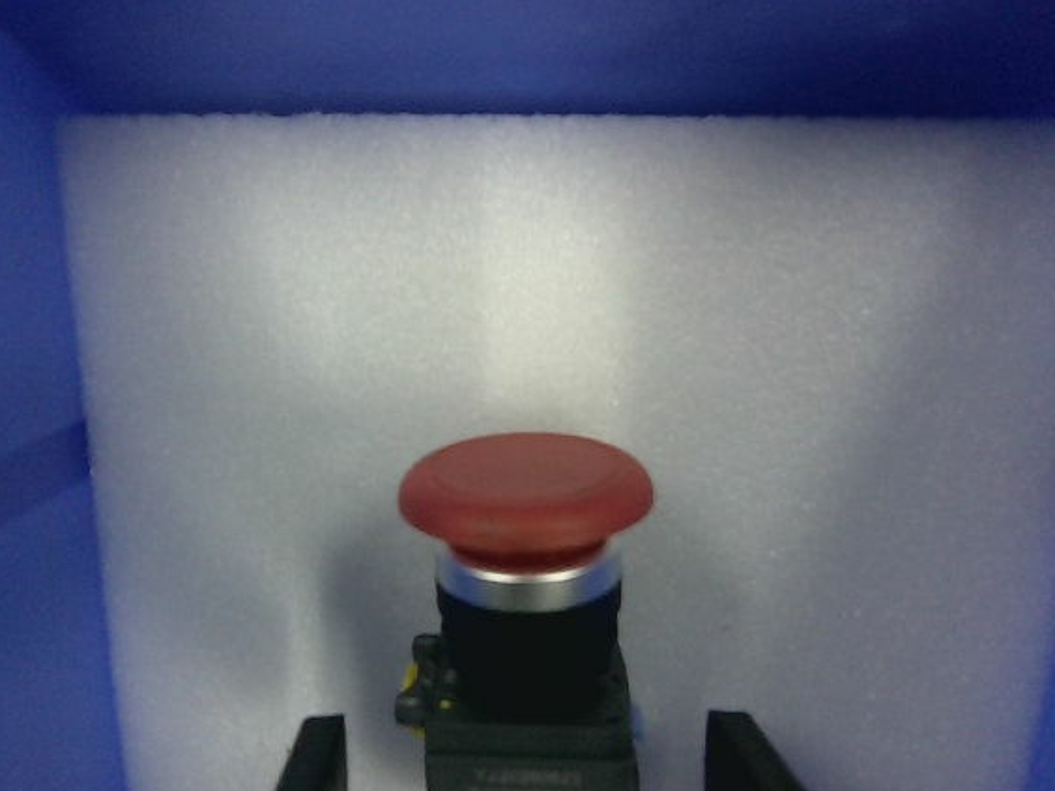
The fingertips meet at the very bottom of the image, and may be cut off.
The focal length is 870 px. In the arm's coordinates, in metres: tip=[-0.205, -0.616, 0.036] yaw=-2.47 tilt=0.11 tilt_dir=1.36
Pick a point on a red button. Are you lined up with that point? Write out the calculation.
Red button: at (517, 503)
Where the gripper would land: (524, 756)
Error right in the image ≈ 0.000 m
Error up in the image ≈ 0.053 m
Image right, in the arm's axes = (cos(yaw), sin(yaw)) = (cos(-2.47), sin(-2.47)) = (-0.783, -0.622)
Image up, in the arm's axes = (-sin(yaw), cos(yaw)) = (0.622, -0.783)
Move = error right · image right + error up · image up = 0.000 · (-0.783, -0.622) + 0.053 · (0.622, -0.783) = (0.033, -0.041) m
New position = tip + move = (-0.205, -0.616) + (0.033, -0.041) = (-0.172, -0.657) m
Length of the move = √(0.033² + (-0.041)²) = 0.053 m
Lined up (within 0.02 m)? 0.053 ≥ 0.02, so no
